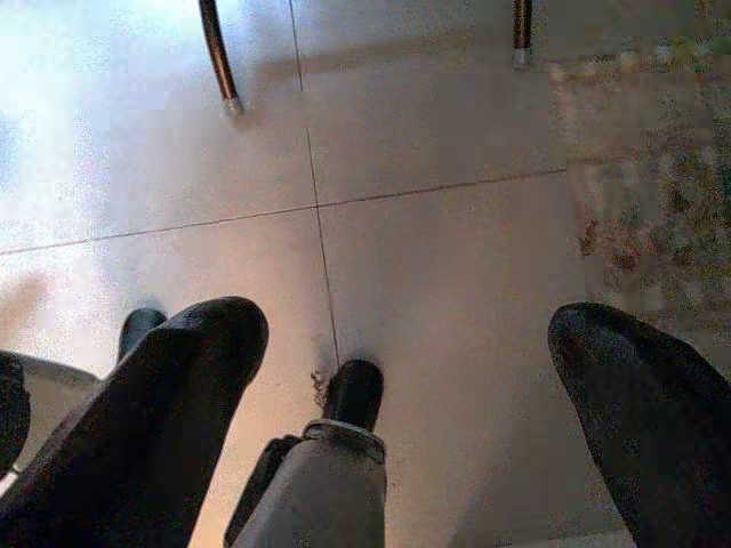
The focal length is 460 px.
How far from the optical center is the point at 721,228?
0.622 metres

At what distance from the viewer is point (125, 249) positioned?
25.18 inches

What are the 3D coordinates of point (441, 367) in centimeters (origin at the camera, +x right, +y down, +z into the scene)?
(10.0, 13.0, 61.6)

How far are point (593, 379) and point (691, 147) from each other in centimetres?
70.8

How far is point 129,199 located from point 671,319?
2.497 ft

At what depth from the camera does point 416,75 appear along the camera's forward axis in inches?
25.01

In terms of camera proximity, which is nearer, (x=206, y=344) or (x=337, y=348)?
(x=206, y=344)

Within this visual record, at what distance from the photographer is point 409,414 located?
60.9cm

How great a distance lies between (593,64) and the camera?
2.104ft

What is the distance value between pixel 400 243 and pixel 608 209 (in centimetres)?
29.0

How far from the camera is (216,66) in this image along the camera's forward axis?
61.3 centimetres

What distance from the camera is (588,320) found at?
8.8 cm

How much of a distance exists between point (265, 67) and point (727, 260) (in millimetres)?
683

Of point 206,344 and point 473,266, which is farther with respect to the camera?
point 473,266

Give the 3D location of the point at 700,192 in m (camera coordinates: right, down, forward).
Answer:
(0.456, -0.106, 0.627)

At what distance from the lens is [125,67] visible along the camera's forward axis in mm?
653

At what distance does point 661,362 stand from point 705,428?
0.040ft

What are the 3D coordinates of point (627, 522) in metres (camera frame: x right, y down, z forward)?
(0.043, 0.041, 0.075)

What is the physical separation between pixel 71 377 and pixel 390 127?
0.473 meters

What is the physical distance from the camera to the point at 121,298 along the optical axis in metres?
0.638
